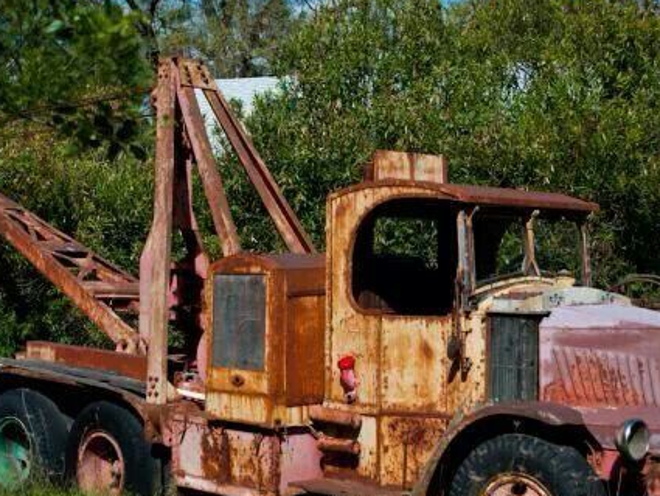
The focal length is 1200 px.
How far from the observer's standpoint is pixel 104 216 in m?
15.1

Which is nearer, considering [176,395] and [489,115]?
[176,395]

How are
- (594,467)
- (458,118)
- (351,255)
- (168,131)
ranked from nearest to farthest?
(594,467) → (351,255) → (168,131) → (458,118)

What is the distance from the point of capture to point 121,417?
899 cm

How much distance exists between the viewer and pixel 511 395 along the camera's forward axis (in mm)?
7042

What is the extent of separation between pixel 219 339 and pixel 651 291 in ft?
20.9

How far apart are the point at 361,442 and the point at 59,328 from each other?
8.49 metres

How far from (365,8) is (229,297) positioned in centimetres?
720

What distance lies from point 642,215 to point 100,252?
6575mm

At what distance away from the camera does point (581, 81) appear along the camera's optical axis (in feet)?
47.0

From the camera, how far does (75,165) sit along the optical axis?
50.7ft

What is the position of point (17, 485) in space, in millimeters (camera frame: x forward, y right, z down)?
(9415, -2467, 1878)

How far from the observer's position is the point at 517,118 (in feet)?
44.9

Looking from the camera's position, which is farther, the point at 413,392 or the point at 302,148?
the point at 302,148

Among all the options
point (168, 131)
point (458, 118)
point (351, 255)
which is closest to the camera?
point (351, 255)

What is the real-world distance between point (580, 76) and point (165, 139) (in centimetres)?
666

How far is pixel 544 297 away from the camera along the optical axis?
7158mm

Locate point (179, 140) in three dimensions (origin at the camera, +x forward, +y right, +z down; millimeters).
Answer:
(9606, -1206, -858)

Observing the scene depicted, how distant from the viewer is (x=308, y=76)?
14.3m

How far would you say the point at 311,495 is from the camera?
26.5 ft

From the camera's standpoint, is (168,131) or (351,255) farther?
(168,131)

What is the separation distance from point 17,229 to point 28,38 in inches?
286

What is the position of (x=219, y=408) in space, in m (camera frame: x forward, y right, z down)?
(8.25, -0.76, 1.10)
